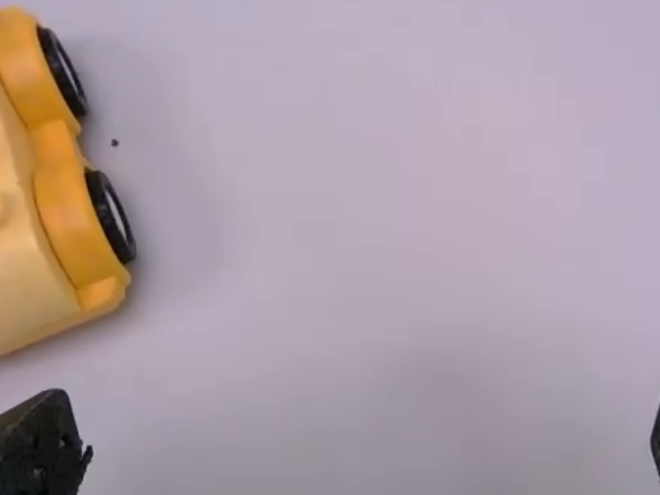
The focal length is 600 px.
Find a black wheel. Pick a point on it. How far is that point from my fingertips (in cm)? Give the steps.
Where the fingertips would meet: pixel (368, 421), depth ≈ 9.5 cm
Black wheel: pixel (108, 205), depth ≈ 14.9 cm
Ahead = object depth - fingertip depth = 14.9 - 9.5 = 5.4 cm
Right of the fingertips ≈ -6.5 cm
Down from the fingertips ≈ -3.5 cm
Straight-line distance = sqrt(ahead^2 + right^2 + down^2) = sqrt(5.4^2 + (-6.5)^2 + (-3.5)^2) = 9.1 cm
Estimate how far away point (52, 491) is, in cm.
8.8
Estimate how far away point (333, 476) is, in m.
0.157
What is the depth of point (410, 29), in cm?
20.9
